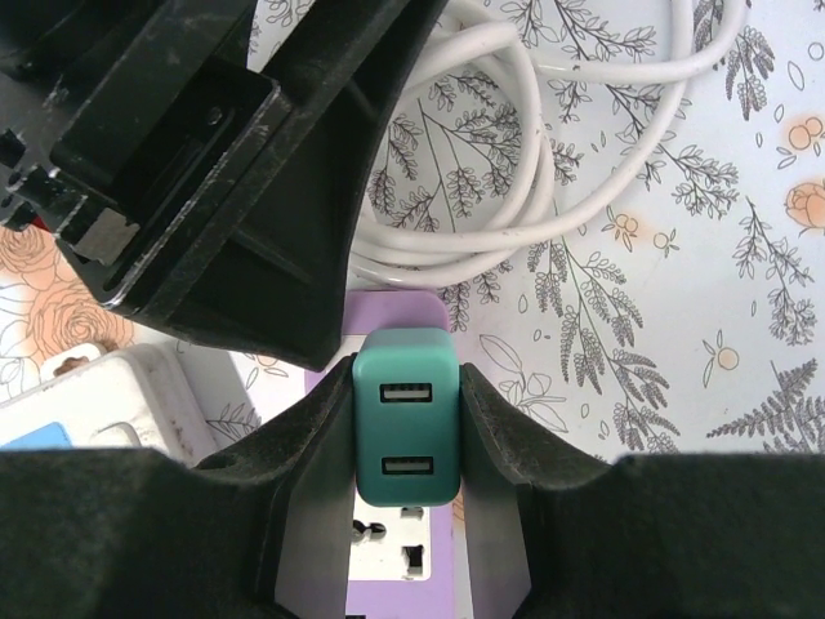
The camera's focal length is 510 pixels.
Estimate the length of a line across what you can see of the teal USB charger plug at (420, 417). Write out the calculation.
Real size ≈ 2.0 cm
Edge pixels: (355, 417), (458, 417)
Apparent size = 458 − 355 = 103 px
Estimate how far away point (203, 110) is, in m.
0.094
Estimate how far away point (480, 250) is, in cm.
17.2
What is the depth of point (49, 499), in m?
0.033
